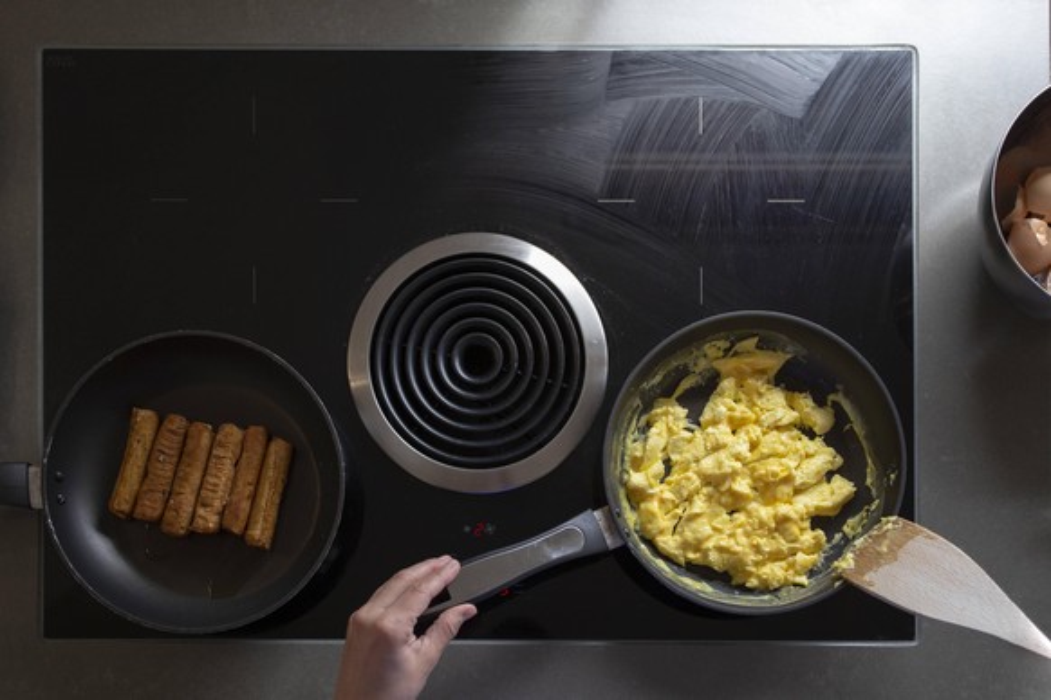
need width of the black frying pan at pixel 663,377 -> 0.9 feet
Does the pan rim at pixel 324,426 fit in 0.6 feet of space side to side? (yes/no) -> no
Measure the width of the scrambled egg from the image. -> 0.7 feet
